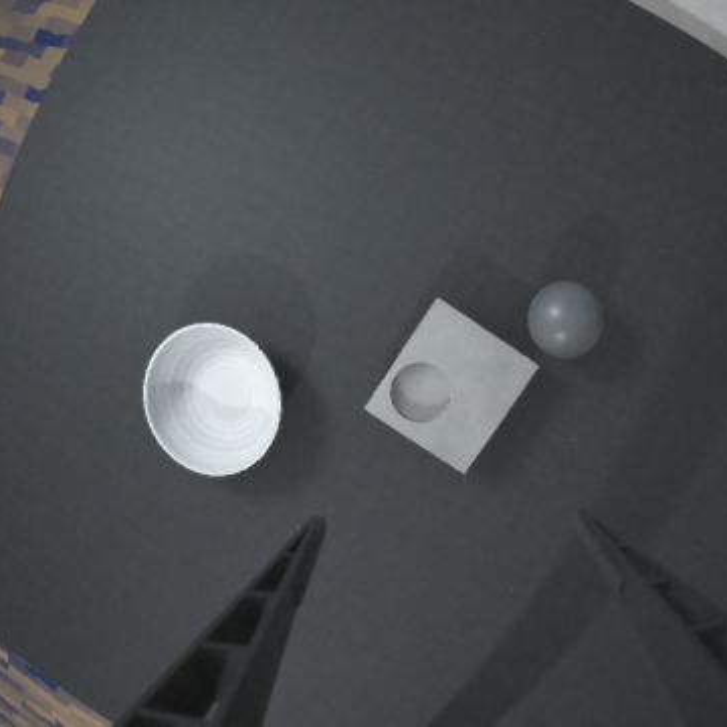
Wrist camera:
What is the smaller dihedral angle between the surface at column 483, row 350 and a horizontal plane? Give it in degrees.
0 degrees
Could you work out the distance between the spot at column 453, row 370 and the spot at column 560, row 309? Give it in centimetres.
10 cm
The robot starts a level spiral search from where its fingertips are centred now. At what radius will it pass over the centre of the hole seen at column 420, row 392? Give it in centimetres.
2 cm
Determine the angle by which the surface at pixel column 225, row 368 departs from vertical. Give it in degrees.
87 degrees
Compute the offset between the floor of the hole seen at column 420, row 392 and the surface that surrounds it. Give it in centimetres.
1 cm
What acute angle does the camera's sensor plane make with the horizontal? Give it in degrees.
10 degrees
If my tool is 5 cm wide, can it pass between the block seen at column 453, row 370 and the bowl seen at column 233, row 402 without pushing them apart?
yes
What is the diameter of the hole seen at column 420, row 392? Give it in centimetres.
5 cm
